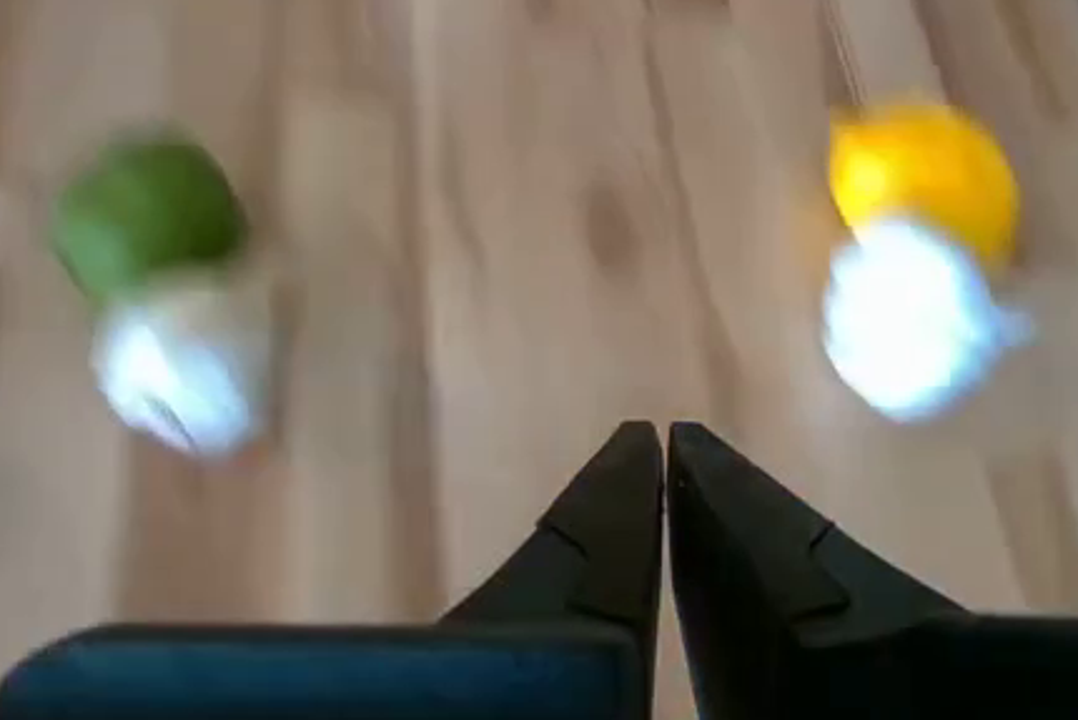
Scanning this photo from top to bottom, which of the garlic bulb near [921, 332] or the yellow lemon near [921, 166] do you reach last?
Answer:
The garlic bulb
Panning which way, left or right, would be sensible if you want the yellow lemon centred in the shot?
Answer:
Right
